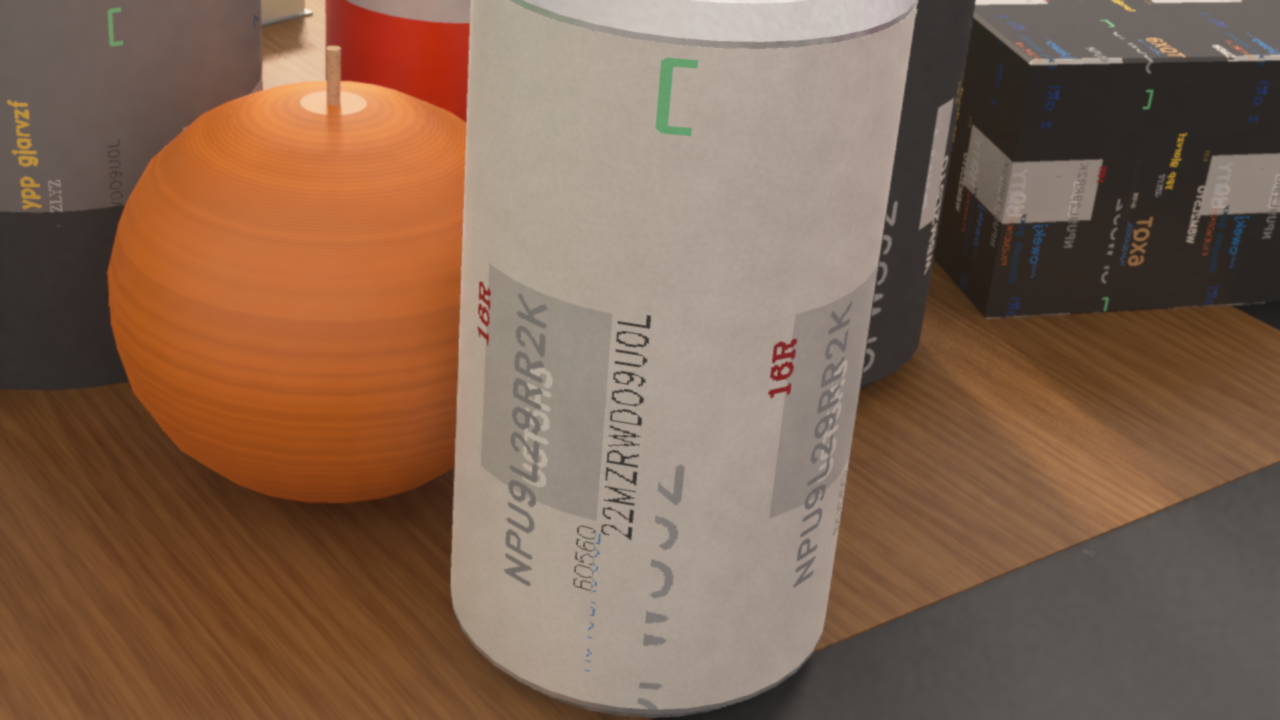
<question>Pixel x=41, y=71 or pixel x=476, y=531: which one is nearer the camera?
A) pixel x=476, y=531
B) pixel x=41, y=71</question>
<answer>A</answer>
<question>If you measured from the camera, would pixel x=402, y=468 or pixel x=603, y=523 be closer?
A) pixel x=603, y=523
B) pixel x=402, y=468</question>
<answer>A</answer>
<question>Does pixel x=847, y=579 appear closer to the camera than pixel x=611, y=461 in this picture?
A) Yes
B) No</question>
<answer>B</answer>
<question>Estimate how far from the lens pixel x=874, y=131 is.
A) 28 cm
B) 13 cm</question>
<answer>A</answer>
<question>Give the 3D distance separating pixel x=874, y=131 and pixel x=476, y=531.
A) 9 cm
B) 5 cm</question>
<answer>A</answer>
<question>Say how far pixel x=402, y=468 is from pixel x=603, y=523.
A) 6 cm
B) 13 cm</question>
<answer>A</answer>
